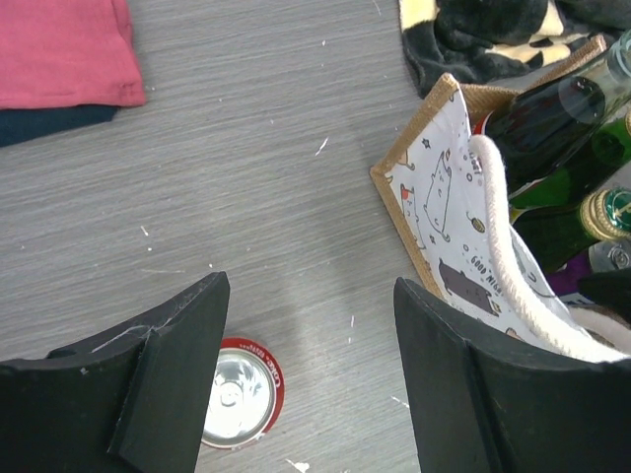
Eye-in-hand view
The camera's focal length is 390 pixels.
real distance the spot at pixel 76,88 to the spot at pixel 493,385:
390 mm.
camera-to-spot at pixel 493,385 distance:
67 mm.
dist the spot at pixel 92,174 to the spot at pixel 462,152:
318 mm.
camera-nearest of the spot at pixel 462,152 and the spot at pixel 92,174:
The spot at pixel 462,152.
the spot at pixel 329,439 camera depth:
329 mm.
